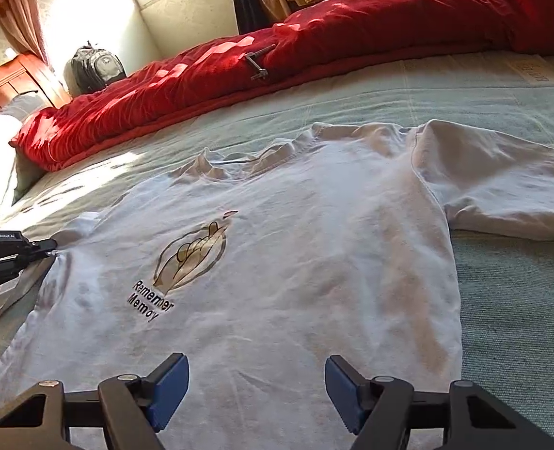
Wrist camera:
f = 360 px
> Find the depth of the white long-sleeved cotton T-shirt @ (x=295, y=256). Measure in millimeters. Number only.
273
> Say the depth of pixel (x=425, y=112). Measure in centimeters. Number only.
42
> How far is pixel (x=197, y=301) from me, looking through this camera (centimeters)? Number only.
27
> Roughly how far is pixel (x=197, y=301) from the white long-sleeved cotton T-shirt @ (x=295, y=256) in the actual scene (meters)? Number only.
0.08
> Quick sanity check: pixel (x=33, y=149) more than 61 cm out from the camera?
yes
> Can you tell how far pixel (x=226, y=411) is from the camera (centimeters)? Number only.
19
